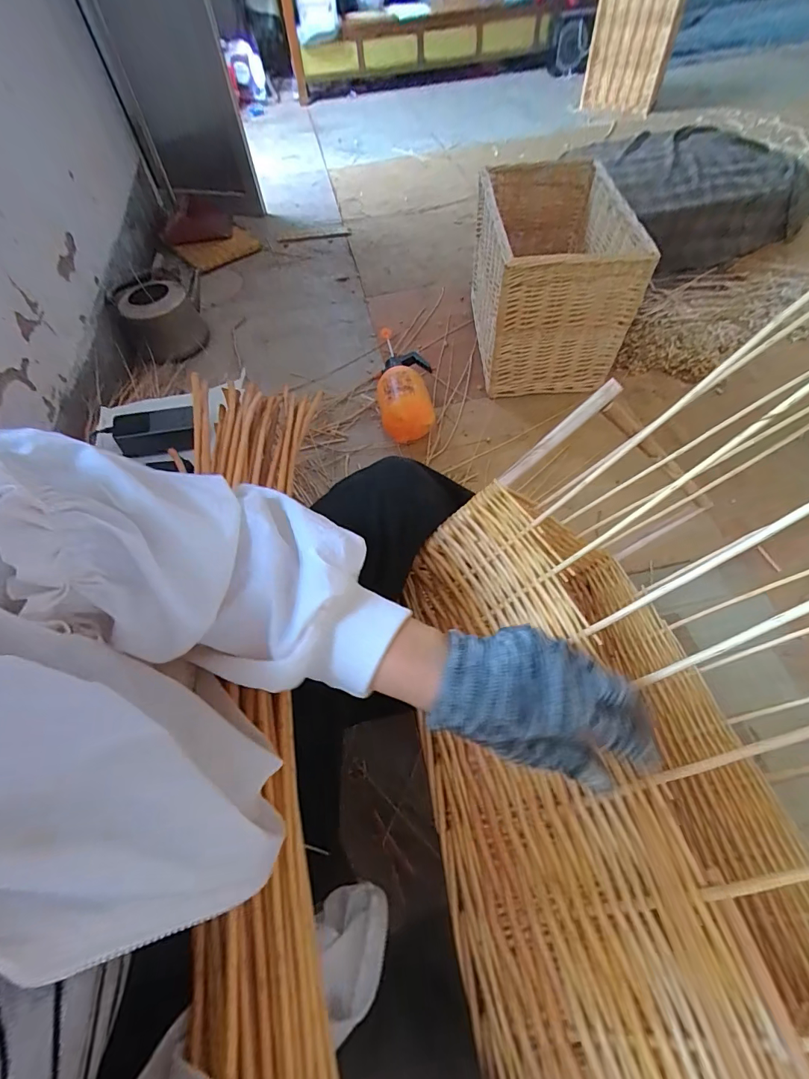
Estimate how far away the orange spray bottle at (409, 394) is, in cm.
116.8
